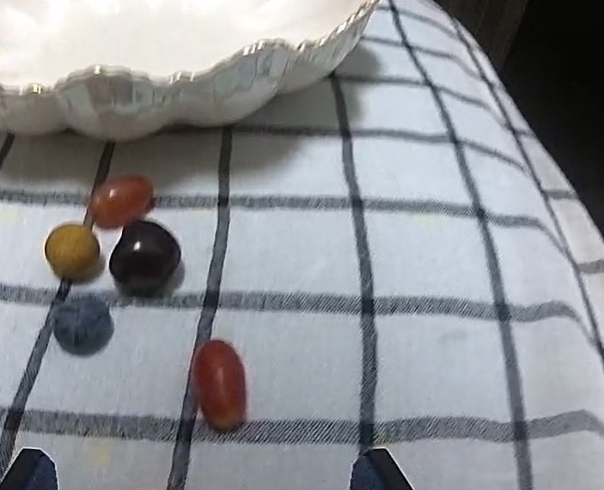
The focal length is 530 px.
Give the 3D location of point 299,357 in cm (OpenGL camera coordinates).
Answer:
(-0.1, -4.1, -19.4)

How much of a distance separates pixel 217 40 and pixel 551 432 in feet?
0.93

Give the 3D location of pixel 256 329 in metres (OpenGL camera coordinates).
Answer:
(-0.017, -0.032, -0.198)

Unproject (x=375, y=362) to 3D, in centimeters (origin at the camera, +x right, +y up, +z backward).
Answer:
(2.8, -4.4, -19.7)

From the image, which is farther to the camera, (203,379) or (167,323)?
(167,323)

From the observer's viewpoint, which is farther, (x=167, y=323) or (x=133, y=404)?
(x=167, y=323)

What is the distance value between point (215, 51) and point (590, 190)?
1.689 ft

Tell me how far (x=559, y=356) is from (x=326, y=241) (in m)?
0.11

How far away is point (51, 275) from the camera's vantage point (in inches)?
7.88

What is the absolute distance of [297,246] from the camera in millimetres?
227

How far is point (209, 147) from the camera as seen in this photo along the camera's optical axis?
261 millimetres

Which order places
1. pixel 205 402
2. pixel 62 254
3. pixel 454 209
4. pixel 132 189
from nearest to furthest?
pixel 205 402
pixel 62 254
pixel 132 189
pixel 454 209

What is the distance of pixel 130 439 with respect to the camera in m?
0.16

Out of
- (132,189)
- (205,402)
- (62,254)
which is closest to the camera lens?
(205,402)

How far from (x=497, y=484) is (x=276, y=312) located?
107 millimetres

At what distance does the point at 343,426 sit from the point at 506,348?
79mm

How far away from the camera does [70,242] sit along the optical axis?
0.19 metres

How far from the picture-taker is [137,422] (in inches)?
6.57

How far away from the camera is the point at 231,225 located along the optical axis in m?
0.23

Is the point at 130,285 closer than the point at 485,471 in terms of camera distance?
No

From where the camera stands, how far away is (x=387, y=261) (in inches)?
9.00

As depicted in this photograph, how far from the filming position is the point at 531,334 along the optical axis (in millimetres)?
209

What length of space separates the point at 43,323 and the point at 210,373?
72mm
